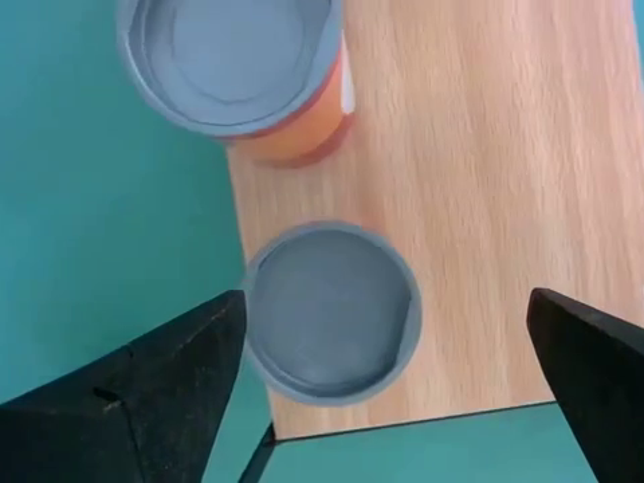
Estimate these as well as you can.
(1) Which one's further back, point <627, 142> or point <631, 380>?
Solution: point <627, 142>
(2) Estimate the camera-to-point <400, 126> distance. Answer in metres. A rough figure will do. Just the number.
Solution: 0.20
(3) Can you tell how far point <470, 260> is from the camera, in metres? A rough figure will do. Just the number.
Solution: 0.20
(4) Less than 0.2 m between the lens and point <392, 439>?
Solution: Nope
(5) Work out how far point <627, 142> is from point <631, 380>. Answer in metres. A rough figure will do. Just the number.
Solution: 0.16
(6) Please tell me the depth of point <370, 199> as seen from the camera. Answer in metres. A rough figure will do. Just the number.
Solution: 0.20
